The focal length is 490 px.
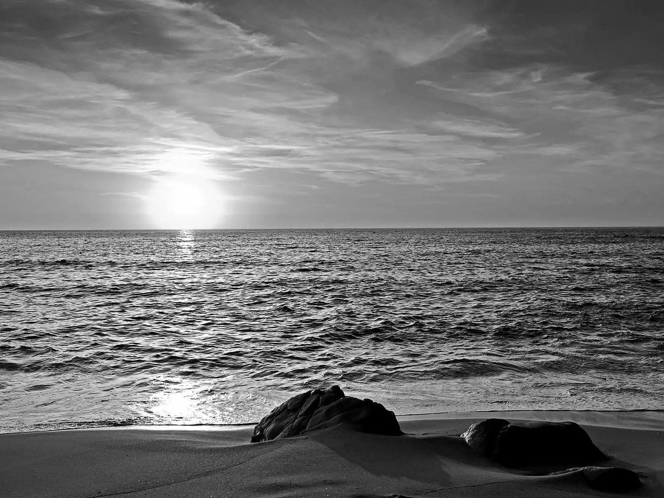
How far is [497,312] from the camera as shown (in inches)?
665

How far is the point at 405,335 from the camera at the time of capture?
13451mm

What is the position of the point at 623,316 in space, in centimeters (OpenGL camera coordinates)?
(977, -228, -1614)

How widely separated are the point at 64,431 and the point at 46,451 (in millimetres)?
703

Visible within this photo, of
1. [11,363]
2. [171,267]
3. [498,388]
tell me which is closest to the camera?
[498,388]

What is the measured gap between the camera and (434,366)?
10.3m

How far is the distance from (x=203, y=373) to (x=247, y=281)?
19.3 meters

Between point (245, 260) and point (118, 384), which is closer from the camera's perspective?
point (118, 384)

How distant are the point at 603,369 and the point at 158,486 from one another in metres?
9.10

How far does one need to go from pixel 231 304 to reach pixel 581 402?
14.6 m

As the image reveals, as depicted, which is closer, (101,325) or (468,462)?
(468,462)

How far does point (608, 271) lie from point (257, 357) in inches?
1135

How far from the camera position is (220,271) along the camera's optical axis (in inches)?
1498

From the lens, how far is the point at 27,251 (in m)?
62.8

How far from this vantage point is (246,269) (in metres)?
39.2

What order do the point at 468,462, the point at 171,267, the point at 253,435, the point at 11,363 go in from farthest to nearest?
the point at 171,267 → the point at 11,363 → the point at 253,435 → the point at 468,462

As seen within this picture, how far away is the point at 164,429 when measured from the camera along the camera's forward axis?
666 centimetres

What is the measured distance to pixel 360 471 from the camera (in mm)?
4697

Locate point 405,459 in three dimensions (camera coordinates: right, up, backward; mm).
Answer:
(759, -2169, -5011)

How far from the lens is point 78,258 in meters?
50.1

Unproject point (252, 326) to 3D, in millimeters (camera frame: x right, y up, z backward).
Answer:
(-2415, -2377, -15015)

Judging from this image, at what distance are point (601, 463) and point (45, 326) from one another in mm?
14714

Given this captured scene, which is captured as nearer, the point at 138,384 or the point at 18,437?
the point at 18,437
